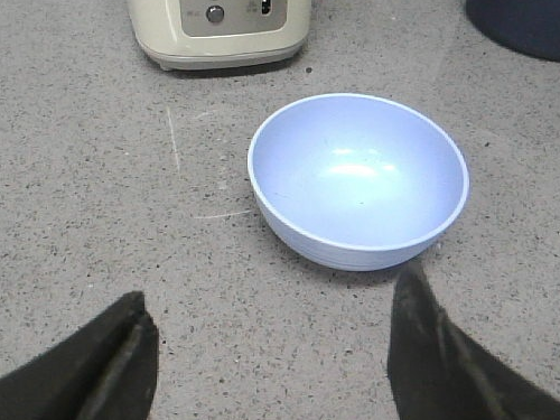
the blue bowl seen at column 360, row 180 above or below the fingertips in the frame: above
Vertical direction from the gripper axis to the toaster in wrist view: up
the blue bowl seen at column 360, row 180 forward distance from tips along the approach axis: 27 centimetres
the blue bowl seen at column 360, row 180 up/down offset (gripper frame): 4 centimetres down
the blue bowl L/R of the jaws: right
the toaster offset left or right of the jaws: 6 centimetres to the left
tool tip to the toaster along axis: 35 centimetres
